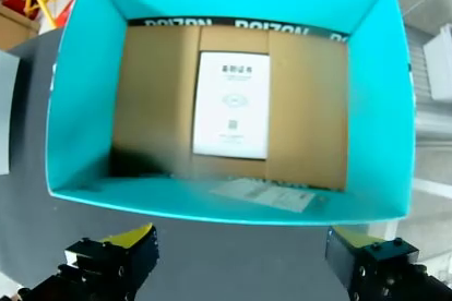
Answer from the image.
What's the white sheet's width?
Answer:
11.1 cm
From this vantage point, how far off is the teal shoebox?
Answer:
23.5 cm
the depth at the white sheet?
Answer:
34.5 cm
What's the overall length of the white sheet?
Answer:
16.6 cm
